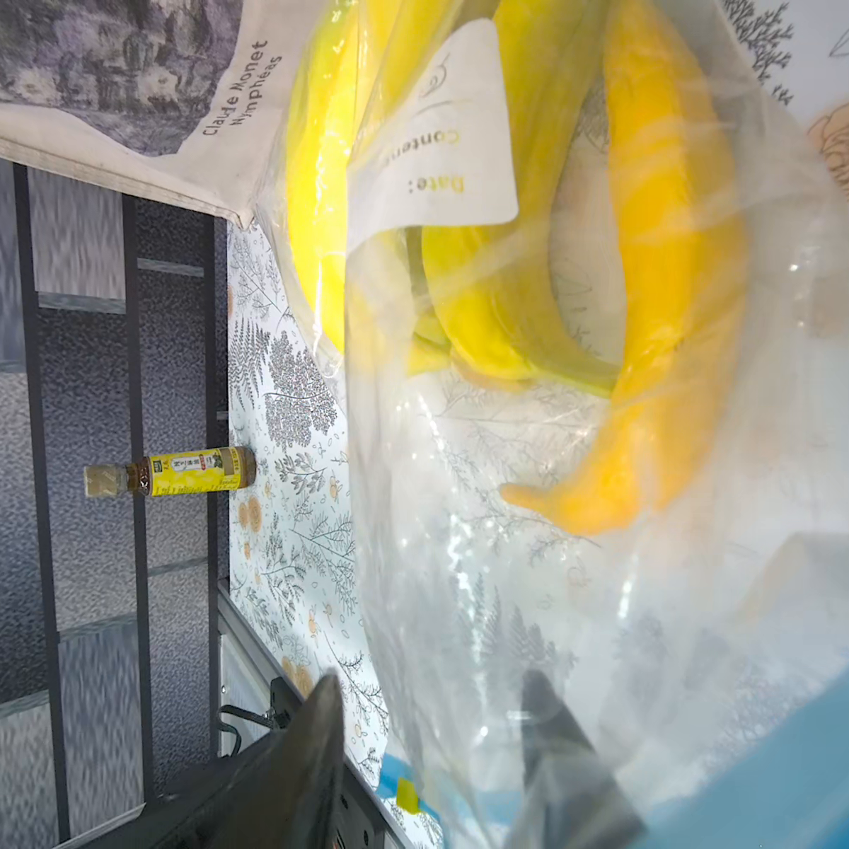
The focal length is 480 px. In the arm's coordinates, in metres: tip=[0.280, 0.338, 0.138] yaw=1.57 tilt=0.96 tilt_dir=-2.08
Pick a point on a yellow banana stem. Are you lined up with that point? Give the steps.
Yellow banana stem: at (670, 166)
Where the gripper would land if lowered vertically: (700, 566)
Offset right in the image ≈ 0.004 m
Offset up in the image ≈ 0.121 m
Image right, in the arm's axes = (cos(yaw), sin(yaw)) = (cos(1.57), sin(1.57)) = (0.001, 1.000)
Image up, in the arm's axes = (-sin(yaw), cos(yaw)) = (-1.000, 0.001)
Move = offset right · image right + offset up · image up = 0.004 · (0.001, 1.000) + 0.121 · (-1.000, 0.001) = (-0.121, 0.004) m
Goal = tip + move = (0.280, 0.338) + (-0.121, 0.004) = (0.159, 0.342) m
Distance to move = √((-0.121)² + 0.004²) = 0.121 m
Lined up (within 0.02 m)? 0.121 ≥ 0.02, so no
